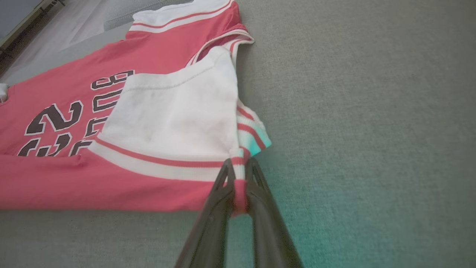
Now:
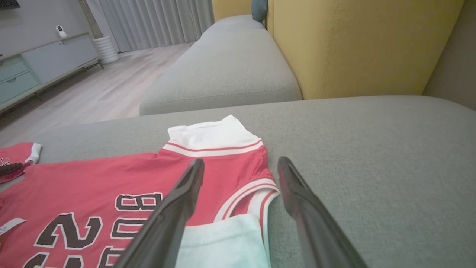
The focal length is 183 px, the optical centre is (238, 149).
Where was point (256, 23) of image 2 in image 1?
out of view
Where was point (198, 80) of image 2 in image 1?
out of view
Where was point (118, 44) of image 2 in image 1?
out of view
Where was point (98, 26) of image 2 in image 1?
out of view
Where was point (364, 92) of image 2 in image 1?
out of view
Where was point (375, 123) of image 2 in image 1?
out of view
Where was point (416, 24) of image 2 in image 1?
out of view
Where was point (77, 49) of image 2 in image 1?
out of view
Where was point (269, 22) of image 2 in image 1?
out of view
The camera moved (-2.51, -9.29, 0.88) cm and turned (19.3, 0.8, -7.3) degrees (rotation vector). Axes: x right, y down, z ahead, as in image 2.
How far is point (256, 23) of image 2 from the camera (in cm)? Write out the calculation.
In image 1: out of view, so can't triangulate
Depth by eye: about 158.1 cm
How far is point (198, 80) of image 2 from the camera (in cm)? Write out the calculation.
In image 1: out of view, so can't triangulate
Depth by eye: about 63.1 cm
